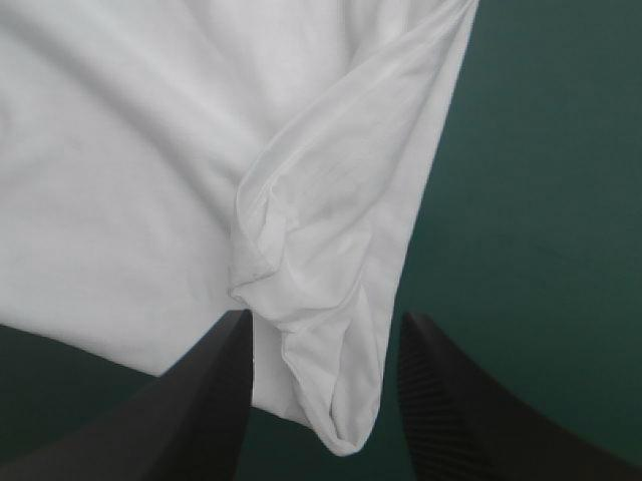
[request] I need the approach-axis distance from the fingertips to the white T-shirt near (x=211, y=157). [cm]
[reply] roughly 14.5 centimeters
[request] pointing at the white T-shirt near (x=211, y=157): required horizontal and vertical move
[cm]
[reply] left by 5.7 centimeters and up by 1.2 centimeters
